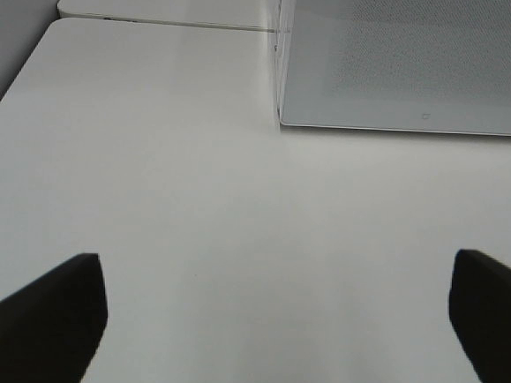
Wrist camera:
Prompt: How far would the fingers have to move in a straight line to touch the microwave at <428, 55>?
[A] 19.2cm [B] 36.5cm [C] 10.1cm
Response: [B] 36.5cm

